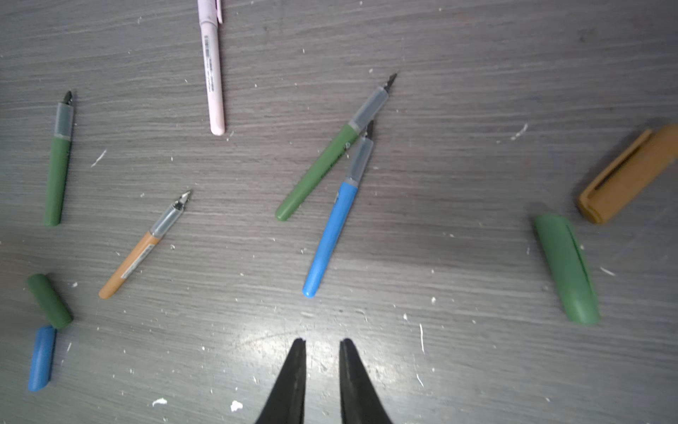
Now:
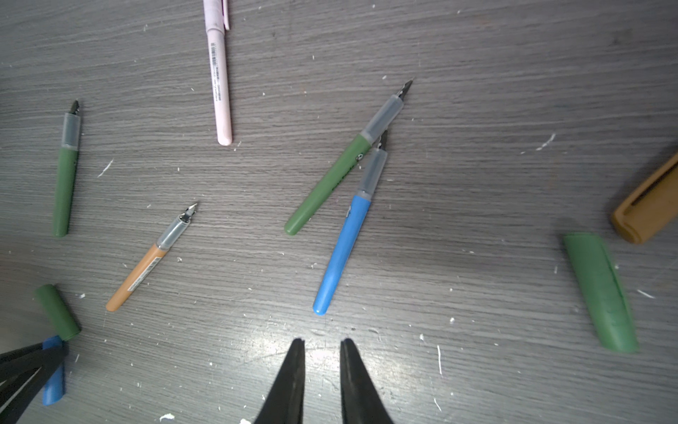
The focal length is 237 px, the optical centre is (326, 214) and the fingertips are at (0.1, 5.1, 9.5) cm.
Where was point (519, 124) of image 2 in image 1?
[495, 115]
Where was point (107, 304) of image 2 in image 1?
[99, 292]
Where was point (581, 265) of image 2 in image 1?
[550, 246]
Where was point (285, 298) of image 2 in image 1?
[276, 282]
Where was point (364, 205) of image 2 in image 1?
[351, 191]
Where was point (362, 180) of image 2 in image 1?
[349, 168]
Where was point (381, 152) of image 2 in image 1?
[367, 141]
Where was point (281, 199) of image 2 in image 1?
[272, 187]
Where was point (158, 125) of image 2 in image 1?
[152, 116]
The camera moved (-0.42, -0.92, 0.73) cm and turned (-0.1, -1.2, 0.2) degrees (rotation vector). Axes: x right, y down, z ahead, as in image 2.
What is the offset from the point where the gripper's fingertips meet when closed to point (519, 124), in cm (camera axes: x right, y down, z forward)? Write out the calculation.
Same point in image 1: (495, 115)
Lens distortion: small
Corrected for the turn = (495, 115) rotated by (0.1, 1.2, -0.2) degrees = (502, 112)
Shift in x = 502 − 519 = -17 px
Pixels from centre = 502 − 326 = 176 px
Depth = (focal length × move right − pixels from centre × move ahead) ÷ shift = (237 × (-0.42) − 176 × 0.73) ÷ (-17) = (-99.54 − 128.48) ÷ (-17) = -228.02 ÷ (-17) = 13.4 cm
Right of the camera ≈ 10.9 cm
Down from the camera ≈ -4.7 cm
Offset = (right, down, depth) − fingertips = (10.9, -4.7, 13.4) − (0.1, 5.1, 9.5) = (10.8, -9.8, 3.9) cm
Would the fingertips close on that exact spot? no
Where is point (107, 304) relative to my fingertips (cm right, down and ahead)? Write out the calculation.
Same point in image 1: (99, 292)
Lens distortion: small
Corrected for the turn = (99, 292) rotated by (0.1, 1.2, -0.2) degrees = (109, 291)
Shift in y = 291 − 304 = -13 px
Pixels from centre = 291 − 214 = 77 px
Depth = (focal length × move down − pixels from centre × move ahead) ÷ shift = (237 × (-0.92) − 77 × 0.73) ÷ (-13) = (-218.04 − 56.21) ÷ (-13) = -274.25 ÷ (-13) = 21.1 cm
Right of the camera ≈ -19.5 cm
Down from the camera ≈ 7.5 cm
Offset = (right, down, depth) − fingertips = (-19.5, 7.5, 21.1) − (0.1, 5.1, 9.5) = (-19.6, 2.4, 11.6) cm
Would the fingertips close on that exact spot? no
